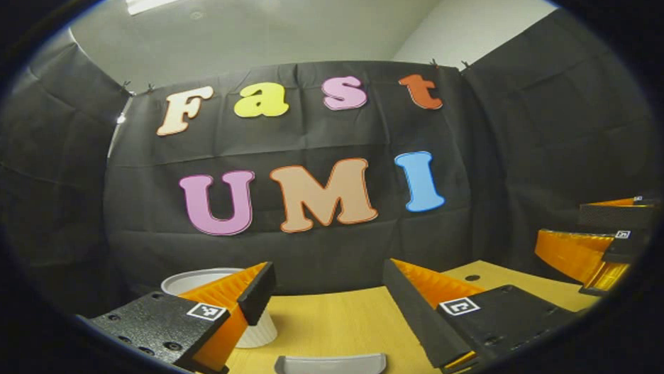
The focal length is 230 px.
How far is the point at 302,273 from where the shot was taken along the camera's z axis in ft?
1.929

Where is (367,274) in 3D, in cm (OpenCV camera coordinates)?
(10.3, 29.0, 61.4)

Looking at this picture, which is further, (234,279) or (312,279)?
(312,279)

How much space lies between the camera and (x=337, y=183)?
617 millimetres

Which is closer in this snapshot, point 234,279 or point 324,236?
point 234,279

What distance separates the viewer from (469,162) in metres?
0.698

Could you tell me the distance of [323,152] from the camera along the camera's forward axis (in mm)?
626

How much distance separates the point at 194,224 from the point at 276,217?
24.8cm

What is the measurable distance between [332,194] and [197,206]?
389 millimetres

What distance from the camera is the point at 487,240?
0.691 metres

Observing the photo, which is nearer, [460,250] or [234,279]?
[234,279]

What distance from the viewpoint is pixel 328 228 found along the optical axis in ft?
1.974

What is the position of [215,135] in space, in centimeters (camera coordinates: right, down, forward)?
(-34.8, -17.0, 59.7)

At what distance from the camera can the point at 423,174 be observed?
25.60 inches

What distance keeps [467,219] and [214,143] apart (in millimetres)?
850

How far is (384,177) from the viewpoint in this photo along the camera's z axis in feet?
2.101

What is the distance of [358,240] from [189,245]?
494 mm

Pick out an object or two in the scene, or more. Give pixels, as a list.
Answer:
- grey plastic dustpan [331,369]
- bench [333,323]
- black cloth wall [511,150]
- white ribbed paper-like bin [259,333]
